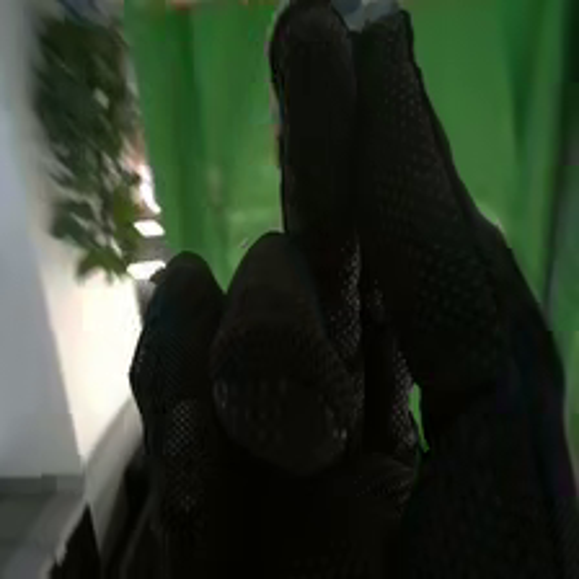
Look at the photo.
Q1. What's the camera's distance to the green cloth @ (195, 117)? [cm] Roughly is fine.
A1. 133

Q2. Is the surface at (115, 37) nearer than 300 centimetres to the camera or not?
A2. yep

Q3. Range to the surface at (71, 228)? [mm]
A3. 2477

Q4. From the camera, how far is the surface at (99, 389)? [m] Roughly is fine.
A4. 2.88

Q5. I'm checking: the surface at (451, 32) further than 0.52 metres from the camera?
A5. yep

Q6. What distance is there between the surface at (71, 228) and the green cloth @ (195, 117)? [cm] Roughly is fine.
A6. 186

